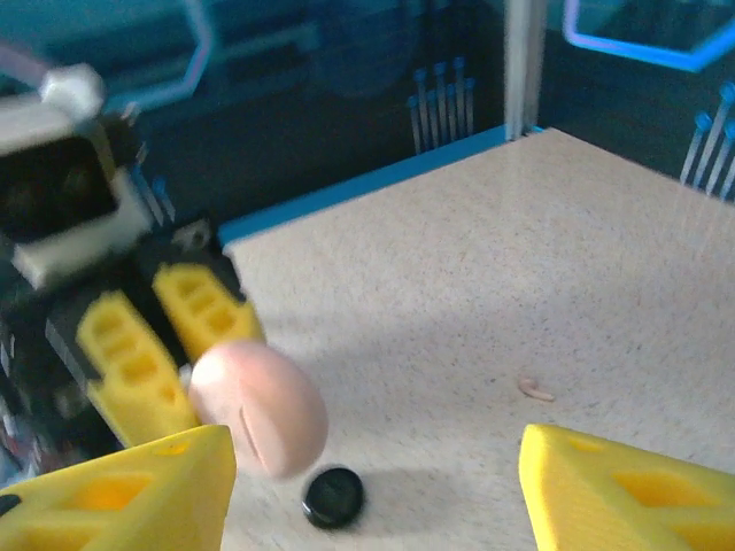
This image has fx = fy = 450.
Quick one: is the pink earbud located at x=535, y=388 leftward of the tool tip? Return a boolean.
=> False
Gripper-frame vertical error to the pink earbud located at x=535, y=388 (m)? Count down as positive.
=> 0.20
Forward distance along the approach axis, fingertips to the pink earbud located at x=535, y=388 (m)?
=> 0.25
